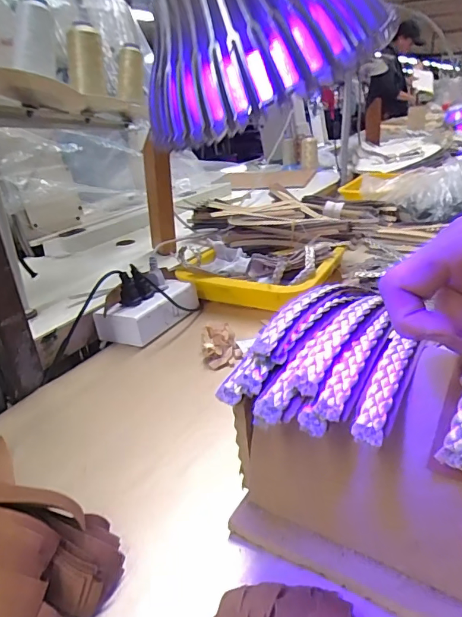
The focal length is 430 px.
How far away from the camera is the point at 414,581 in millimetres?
229

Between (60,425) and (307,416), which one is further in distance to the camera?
(60,425)

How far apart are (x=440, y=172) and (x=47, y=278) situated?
74.6cm

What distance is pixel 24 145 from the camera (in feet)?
2.262

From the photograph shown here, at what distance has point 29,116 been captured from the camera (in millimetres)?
518

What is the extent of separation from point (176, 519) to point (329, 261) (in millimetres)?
392

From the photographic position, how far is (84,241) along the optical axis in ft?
2.440

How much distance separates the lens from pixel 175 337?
0.511 meters

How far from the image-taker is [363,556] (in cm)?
24.4

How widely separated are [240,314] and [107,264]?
249mm

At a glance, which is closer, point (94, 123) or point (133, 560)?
point (133, 560)

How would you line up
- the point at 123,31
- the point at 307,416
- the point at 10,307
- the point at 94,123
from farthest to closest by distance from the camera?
the point at 123,31 > the point at 94,123 > the point at 10,307 > the point at 307,416

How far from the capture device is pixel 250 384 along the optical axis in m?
0.235

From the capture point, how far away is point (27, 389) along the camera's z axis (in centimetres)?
42.3

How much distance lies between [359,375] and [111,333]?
343 mm

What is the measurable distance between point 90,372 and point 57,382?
33 millimetres

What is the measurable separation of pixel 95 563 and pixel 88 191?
0.680m

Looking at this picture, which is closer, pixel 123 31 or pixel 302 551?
pixel 302 551

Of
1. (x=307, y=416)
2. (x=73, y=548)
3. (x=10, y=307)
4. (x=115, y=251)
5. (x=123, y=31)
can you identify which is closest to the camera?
(x=307, y=416)

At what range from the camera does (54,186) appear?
714 millimetres

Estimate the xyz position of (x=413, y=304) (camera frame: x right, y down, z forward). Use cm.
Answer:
(8.1, -0.2, 19.3)

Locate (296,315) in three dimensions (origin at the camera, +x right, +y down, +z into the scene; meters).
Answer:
(0.038, 0.004, 0.253)

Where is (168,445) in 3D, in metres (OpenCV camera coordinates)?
(-0.052, 0.113, 0.360)
